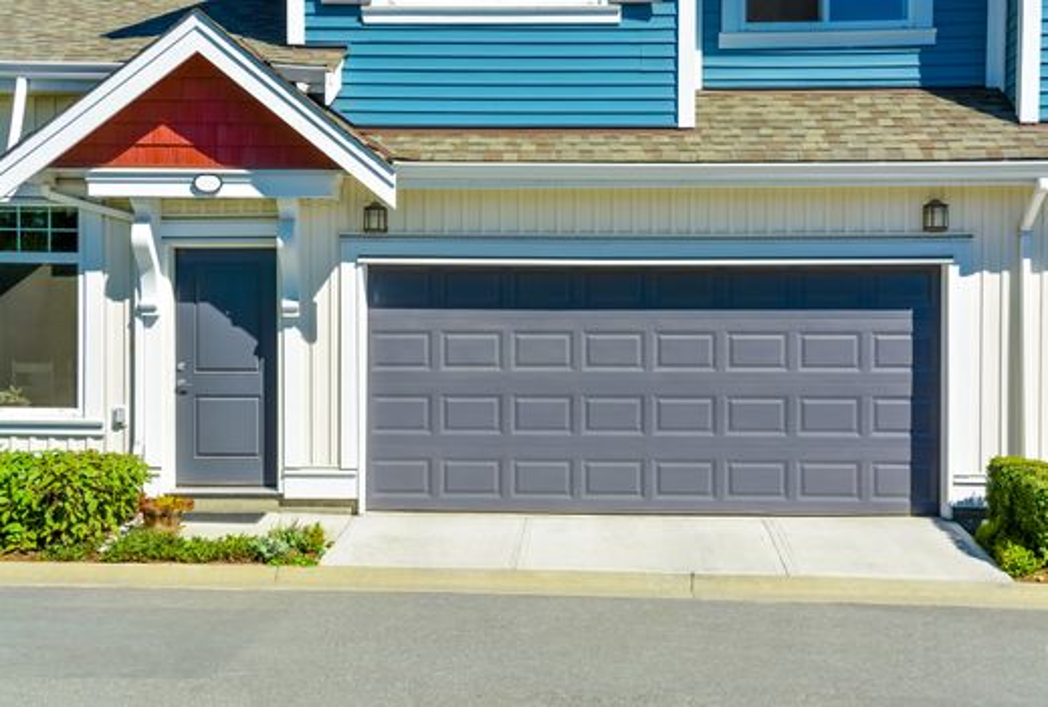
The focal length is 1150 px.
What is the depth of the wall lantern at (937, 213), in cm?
996.1
